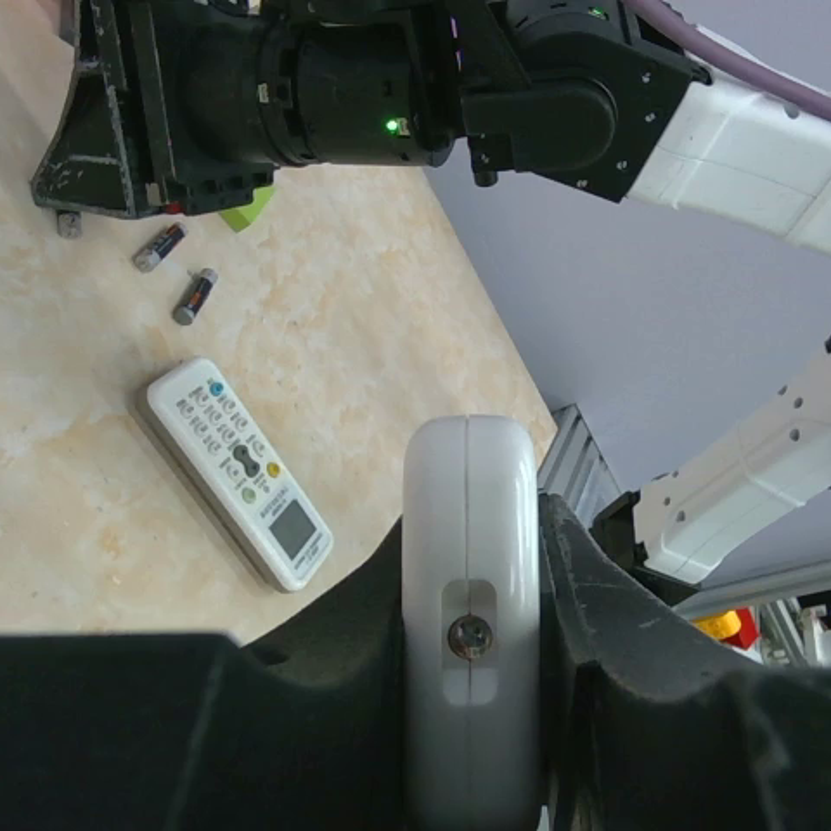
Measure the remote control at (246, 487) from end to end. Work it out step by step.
Real size ≈ 12.9 cm
Edge pixels: (169, 372), (308, 577)
Apparent size = √((308 − 169)² + (577 − 372)²) = 248 px
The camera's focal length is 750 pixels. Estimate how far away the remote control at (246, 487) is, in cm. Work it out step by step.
Depth = focal length × real size ÷ apparent size = 750 × 12.9 ÷ 248 = 39.0 cm
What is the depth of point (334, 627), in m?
0.085
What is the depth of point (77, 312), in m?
0.362
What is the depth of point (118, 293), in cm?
38.8
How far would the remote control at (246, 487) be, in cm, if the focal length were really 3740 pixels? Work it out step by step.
Depth = focal length × real size ÷ apparent size = 3740 × 12.9 ÷ 248 = 194.5 cm
